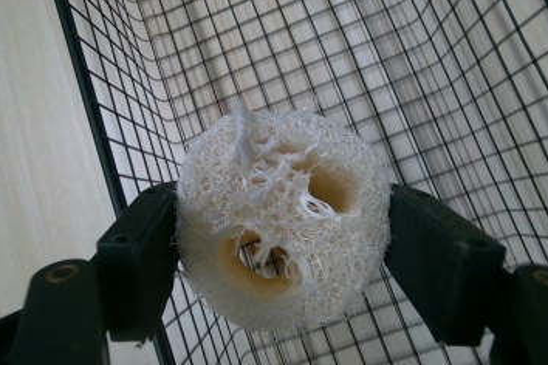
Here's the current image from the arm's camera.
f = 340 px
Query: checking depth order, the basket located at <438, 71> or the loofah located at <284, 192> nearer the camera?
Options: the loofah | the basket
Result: the loofah
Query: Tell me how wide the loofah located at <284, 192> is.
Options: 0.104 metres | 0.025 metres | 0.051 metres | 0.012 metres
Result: 0.051 metres
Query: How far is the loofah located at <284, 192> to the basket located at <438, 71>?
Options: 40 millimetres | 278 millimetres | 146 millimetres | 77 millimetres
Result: 146 millimetres
